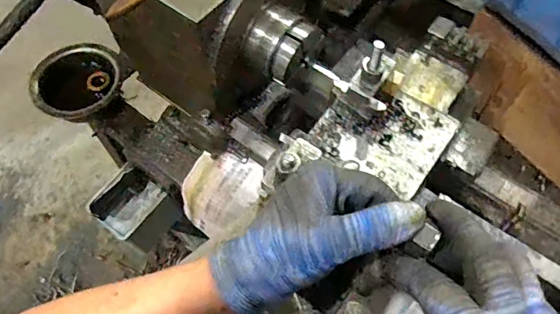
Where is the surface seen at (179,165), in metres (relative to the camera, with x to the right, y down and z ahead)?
(-0.151, 0.011, 0.685)

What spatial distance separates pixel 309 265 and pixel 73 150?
4.703ft

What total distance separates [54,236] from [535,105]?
1.29 metres

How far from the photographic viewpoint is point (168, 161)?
26.77 inches

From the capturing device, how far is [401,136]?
44.8cm

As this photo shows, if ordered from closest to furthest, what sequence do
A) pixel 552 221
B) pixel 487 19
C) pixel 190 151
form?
pixel 552 221
pixel 487 19
pixel 190 151

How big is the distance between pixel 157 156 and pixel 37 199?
100.5cm

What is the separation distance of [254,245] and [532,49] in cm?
44.9

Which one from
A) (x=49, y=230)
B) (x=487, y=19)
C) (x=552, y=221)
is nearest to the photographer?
(x=552, y=221)

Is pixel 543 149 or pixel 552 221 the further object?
pixel 543 149

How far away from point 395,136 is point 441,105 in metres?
0.10

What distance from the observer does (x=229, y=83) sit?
20.65 inches

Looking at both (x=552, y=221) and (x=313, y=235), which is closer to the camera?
(x=313, y=235)

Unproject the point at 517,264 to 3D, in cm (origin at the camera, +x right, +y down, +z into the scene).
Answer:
(12.4, 5.6, 24.9)

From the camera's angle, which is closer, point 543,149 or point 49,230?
point 543,149

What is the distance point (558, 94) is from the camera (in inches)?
21.53

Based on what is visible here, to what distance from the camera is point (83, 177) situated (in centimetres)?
154.7

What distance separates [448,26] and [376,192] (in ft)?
1.10

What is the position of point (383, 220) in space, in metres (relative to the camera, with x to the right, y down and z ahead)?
(0.056, 0.034, 0.255)

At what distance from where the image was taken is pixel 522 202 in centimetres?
49.6

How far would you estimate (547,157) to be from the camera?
24.31 inches

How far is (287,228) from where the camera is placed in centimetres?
26.3

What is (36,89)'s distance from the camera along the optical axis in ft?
2.19
